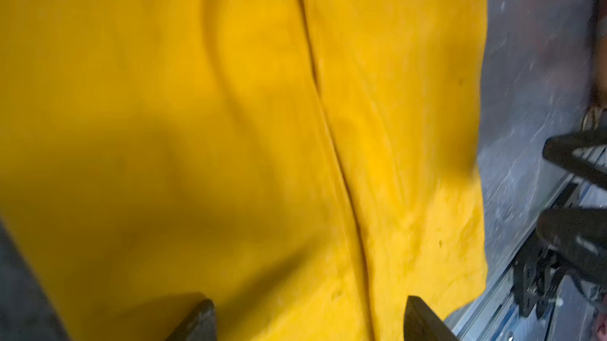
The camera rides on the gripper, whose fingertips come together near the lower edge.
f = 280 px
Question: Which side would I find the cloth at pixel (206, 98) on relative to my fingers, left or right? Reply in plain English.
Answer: Confirmed: left.

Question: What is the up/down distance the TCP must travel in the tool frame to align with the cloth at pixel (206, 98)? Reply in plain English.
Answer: 7 cm up in the wrist view.

